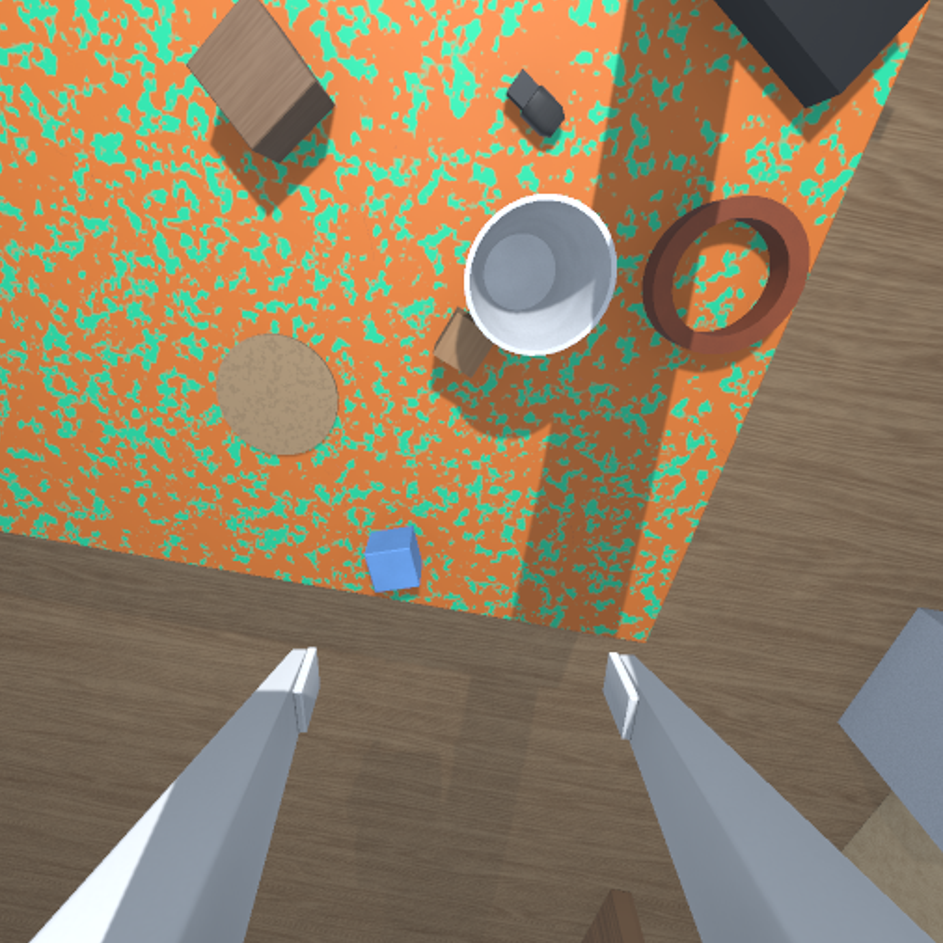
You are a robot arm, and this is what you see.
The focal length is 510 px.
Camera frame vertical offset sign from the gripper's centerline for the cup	Up
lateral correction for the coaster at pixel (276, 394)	Left 6 inches
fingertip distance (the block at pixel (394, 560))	12 inches
